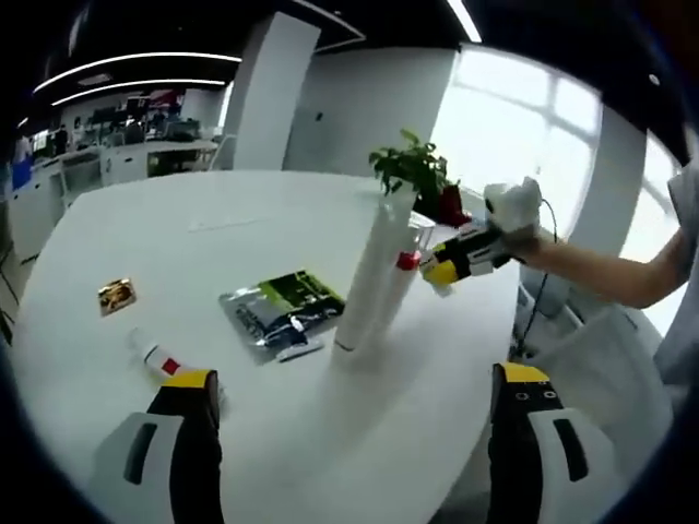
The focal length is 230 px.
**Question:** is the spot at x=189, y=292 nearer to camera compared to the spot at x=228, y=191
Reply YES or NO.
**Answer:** YES

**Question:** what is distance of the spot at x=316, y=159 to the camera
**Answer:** ~311.5 cm

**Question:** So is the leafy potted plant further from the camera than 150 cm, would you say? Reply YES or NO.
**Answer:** NO

